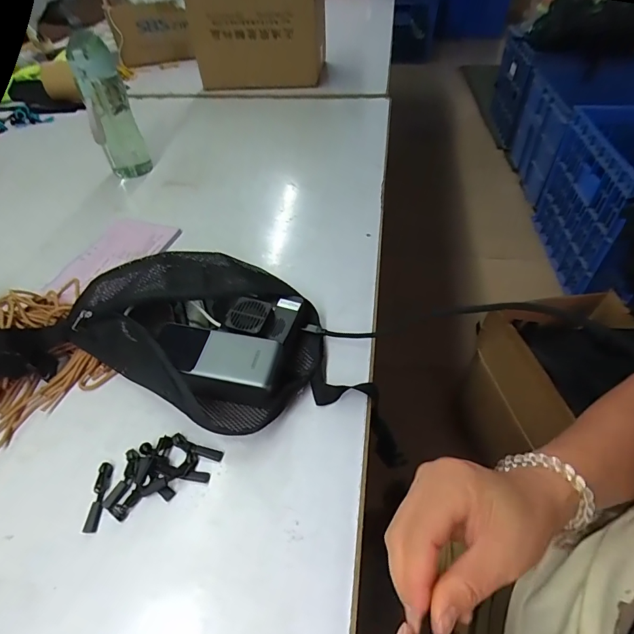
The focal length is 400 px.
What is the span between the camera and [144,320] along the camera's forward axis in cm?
44.1

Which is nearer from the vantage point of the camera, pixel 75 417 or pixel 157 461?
pixel 157 461

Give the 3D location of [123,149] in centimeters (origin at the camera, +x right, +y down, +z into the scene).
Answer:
(-33.6, -28.9, 69.6)

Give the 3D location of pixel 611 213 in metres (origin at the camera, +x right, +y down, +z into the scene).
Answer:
(0.957, -0.335, 1.320)

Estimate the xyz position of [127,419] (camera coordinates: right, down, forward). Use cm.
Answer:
(-18.9, 10.2, 39.9)

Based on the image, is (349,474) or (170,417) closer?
(349,474)

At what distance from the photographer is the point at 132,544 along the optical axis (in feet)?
1.06

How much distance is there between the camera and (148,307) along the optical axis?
17.26 inches

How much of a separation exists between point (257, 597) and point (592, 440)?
0.27 m

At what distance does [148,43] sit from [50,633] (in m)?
1.25

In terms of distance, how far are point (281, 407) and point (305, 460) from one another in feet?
0.18

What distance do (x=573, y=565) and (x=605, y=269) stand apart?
1.27 m

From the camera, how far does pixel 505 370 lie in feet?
3.01

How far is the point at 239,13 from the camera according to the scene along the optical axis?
85.0cm

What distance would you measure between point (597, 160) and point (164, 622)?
176.5 cm

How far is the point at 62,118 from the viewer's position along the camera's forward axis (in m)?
0.91

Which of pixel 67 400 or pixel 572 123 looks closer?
pixel 67 400

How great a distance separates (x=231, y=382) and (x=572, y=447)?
0.28 metres

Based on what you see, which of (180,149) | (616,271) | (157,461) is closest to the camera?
(157,461)

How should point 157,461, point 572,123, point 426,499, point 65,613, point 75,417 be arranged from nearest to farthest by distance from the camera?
point 426,499 < point 65,613 < point 157,461 < point 75,417 < point 572,123

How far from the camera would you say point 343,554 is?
1.034 feet

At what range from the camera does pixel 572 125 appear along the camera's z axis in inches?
65.57

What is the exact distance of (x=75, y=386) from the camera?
1.382ft
